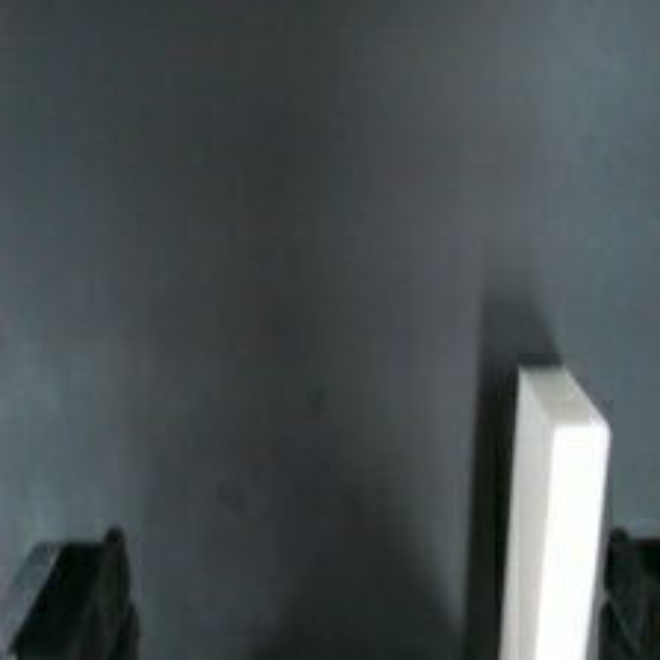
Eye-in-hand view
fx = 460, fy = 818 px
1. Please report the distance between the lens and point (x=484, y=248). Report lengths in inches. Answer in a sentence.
In this image, the depth of point (x=484, y=248) is roughly 7.4 inches.
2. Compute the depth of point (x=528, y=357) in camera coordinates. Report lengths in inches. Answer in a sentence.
Looking through the camera, point (x=528, y=357) is about 7.8 inches away.
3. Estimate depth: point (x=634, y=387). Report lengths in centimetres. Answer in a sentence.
Measured from the camera, point (x=634, y=387) is 20.3 centimetres away.
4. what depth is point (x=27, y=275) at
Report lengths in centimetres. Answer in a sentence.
The range from the camera to point (x=27, y=275) is 17.8 centimetres.
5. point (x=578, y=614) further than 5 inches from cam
yep
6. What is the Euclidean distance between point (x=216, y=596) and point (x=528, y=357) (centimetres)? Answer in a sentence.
As the crow flies, point (x=216, y=596) to point (x=528, y=357) is 14.8 centimetres.
